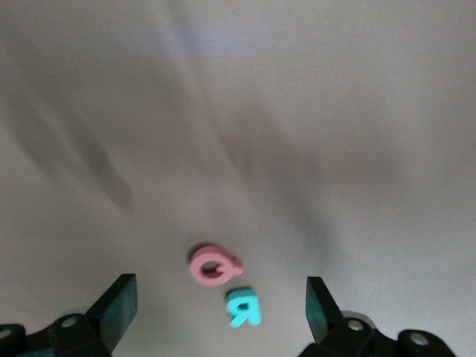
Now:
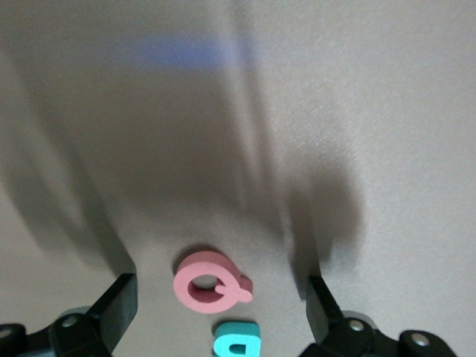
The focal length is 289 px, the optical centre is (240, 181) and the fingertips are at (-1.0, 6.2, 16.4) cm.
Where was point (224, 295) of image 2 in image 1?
[224, 272]
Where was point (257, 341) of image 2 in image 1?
[255, 299]
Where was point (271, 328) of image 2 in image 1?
[264, 290]
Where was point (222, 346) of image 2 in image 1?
[233, 307]
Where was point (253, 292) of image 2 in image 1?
[243, 266]
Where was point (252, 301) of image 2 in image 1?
[243, 273]
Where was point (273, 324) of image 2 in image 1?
[265, 287]
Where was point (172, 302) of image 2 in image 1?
[189, 281]
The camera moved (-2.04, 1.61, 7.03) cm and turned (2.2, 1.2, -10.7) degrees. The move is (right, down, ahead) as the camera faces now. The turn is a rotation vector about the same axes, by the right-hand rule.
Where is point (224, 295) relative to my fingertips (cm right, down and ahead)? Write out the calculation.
In image 1: (224, 272)
Lens distortion: small
With the camera's turn undone = (224, 272) rotated by (-2.2, -1.2, 10.7) degrees = (200, 279)
Parallax in x = 200 - 224 = -24 px
Pixels from centre = 200 - 240 = -40 px
Depth = (focal length * move right - pixels from centre * move ahead) / parallax = (289 * (-2.04) - (-40) * 7.03) / (-24) = (-589.56 - (-281.2)) / (-24) = -308.36 / (-24) = 12.8 cm
Right of the camera = (x - centre x) * depth / focal length = (224 - 240) * 12.8 / 289 = -0.7 cm
Down from the camera = (y - centre y) * depth / focal length = (295 - 181) * 12.8 / 289 = 5.0 cm
Offset = (right, down, depth) - fingertips = (-0.7, 5.0, 12.8) - (-1.0, 6.2, 16.4) = (0.3, -1.2, -3.6) cm
Between the fingers? maybe
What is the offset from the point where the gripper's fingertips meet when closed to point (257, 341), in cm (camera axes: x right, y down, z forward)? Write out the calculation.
In image 1: (255, 299)
Lens distortion: small
With the camera's turn undone = (255, 299) rotated by (-2.2, -1.2, 10.7) degrees = (226, 312)
Parallax in x = 226 - 257 = -31 px
Pixels from centre = 226 - 240 = -14 px
Depth = (focal length * move right - pixels from centre * move ahead) / parallax = (289 * (-2.04) - (-14) * 7.03) / (-31) = (-589.56 - (-98.42)) / (-31) = -491.14 / (-31) = 15.8 cm
Right of the camera = (x - centre x) * depth / focal length = (257 - 240) * 15.8 / 289 = 0.9 cm
Down from the camera = (y - centre y) * depth / focal length = (341 - 181) * 15.8 / 289 = 8.7 cm
Offset = (right, down, depth) - fingertips = (0.9, 8.7, 15.8) - (-1.0, 6.2, 16.4) = (1.9, 2.5, -0.6) cm
Between the fingers? no
